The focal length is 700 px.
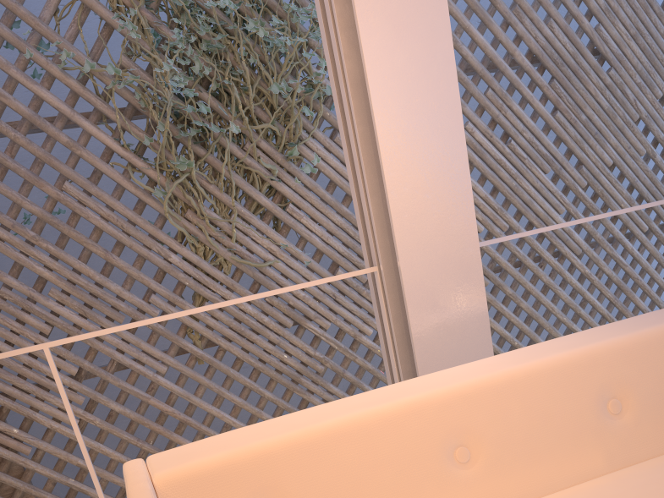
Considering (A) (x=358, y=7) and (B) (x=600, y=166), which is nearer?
(A) (x=358, y=7)

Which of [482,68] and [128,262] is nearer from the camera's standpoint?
[482,68]

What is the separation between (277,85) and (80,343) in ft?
6.12

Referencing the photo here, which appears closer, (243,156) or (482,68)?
(243,156)

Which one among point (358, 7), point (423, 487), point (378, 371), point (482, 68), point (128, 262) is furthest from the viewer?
point (128, 262)

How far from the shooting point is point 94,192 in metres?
2.56

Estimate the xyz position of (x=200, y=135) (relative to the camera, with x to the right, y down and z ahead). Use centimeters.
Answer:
(-44, -35, 274)

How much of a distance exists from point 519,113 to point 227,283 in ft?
4.75

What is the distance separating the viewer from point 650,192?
3.60 metres

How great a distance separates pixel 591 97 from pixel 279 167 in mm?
1489

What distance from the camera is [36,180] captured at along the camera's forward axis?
8.18ft

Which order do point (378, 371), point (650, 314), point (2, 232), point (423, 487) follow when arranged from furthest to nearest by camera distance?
point (378, 371), point (2, 232), point (650, 314), point (423, 487)

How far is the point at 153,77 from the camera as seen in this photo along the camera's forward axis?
8.71 ft

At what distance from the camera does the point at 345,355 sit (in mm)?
2885

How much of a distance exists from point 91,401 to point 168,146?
90cm

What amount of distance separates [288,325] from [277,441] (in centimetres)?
203

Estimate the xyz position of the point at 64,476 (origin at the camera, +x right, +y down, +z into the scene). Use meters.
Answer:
(-0.95, 0.76, 2.40)

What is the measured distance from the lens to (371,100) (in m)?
1.21

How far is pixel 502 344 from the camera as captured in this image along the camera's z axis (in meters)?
3.26

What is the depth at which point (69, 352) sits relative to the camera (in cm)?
246

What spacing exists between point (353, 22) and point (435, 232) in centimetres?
33

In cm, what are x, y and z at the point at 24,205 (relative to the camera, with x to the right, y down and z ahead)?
(-97, -11, 247)

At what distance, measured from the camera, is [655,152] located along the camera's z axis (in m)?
3.59
